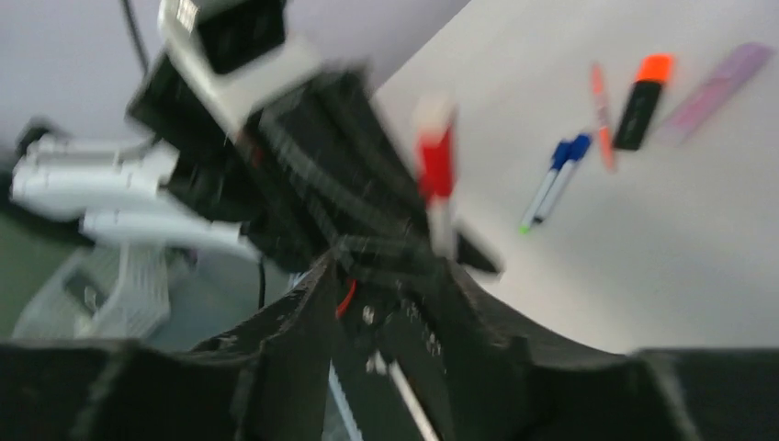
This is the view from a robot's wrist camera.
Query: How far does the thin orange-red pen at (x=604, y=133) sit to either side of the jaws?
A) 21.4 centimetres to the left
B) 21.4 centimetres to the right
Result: B
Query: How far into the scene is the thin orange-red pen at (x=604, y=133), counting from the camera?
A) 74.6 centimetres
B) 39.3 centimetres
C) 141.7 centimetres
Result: B
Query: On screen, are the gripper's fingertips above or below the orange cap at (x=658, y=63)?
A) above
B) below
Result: B
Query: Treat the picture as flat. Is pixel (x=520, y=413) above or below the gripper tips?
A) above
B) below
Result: B
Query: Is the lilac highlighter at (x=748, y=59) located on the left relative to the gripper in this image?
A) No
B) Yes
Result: A
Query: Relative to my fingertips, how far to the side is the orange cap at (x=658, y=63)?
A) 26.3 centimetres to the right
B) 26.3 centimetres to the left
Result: A
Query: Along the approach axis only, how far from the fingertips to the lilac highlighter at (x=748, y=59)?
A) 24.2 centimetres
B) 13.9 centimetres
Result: A
